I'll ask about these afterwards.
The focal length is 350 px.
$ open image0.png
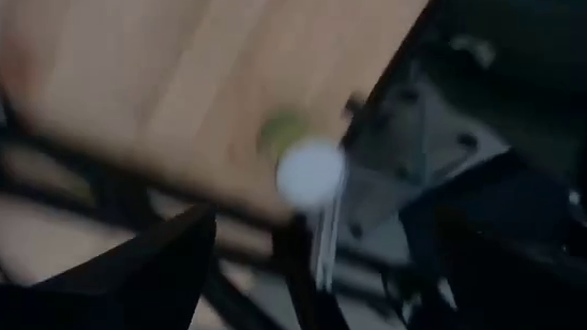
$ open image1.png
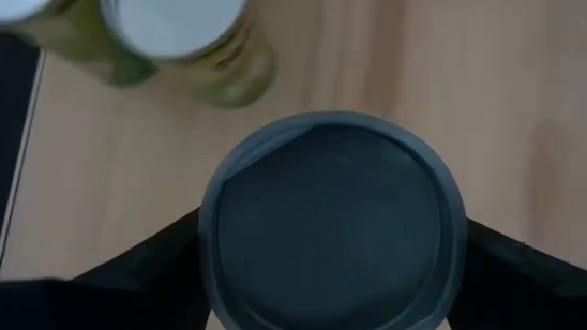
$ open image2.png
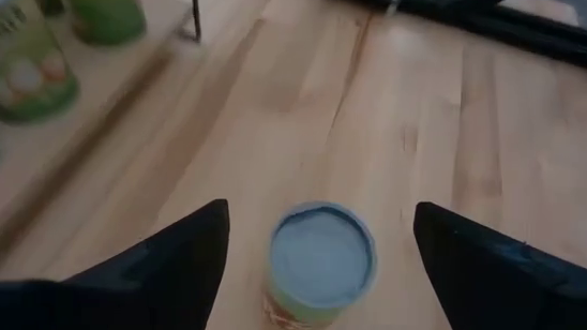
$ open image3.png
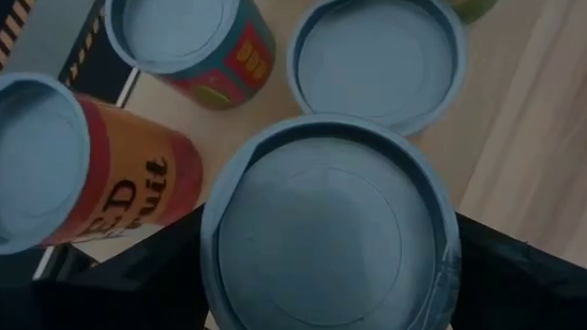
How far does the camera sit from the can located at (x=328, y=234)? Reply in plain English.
The photo places the can located at (x=328, y=234) at a depth of 3.4 inches.
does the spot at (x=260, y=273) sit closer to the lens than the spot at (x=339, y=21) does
Yes
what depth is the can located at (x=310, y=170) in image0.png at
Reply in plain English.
In camera coordinates, the can located at (x=310, y=170) in image0.png has a depth of 12.2 inches.
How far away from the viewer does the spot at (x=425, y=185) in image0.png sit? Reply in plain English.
The camera sees the spot at (x=425, y=185) in image0.png at a depth of 54.3 inches.
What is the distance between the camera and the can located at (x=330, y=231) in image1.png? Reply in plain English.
From where the picture was taken, the can located at (x=330, y=231) in image1.png is about 3.4 inches away.
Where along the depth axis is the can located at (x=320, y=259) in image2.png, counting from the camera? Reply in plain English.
The z-distance from the camera to the can located at (x=320, y=259) in image2.png is 8.0 inches.
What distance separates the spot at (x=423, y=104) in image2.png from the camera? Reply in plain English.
Relative to the camera, the spot at (x=423, y=104) in image2.png sits at a depth of 16.4 inches.
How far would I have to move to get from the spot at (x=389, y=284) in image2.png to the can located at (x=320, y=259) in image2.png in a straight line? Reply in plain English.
distance from the spot at (x=389, y=284) in image2.png to the can located at (x=320, y=259) in image2.png is roughly 4.3 inches
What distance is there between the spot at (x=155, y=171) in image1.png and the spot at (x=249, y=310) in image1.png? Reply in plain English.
The spot at (x=249, y=310) in image1.png lies at a distance from the spot at (x=155, y=171) in image1.png of about 7.1 inches.
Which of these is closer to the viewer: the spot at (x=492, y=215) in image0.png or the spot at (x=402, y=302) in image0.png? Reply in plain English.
In the depth comparison of the spot at (x=492, y=215) in image0.png and the spot at (x=402, y=302) in image0.png, the closer one is the spot at (x=402, y=302) in image0.png.
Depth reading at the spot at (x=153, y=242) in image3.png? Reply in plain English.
The spot at (x=153, y=242) in image3.png appears at a camera distance of 3.0 inches.
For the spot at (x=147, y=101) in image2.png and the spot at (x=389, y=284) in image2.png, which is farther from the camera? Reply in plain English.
As for the spot at (x=147, y=101) in image2.png and the spot at (x=389, y=284) in image2.png, the farther away is the spot at (x=147, y=101) in image2.png.
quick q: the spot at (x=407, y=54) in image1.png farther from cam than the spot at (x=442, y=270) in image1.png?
Yes
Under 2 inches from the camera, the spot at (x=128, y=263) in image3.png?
No
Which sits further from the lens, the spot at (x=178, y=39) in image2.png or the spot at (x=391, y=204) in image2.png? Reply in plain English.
For the spot at (x=391, y=204) in image2.png versus the spot at (x=178, y=39) in image2.png, the deeper object is the spot at (x=178, y=39) in image2.png.
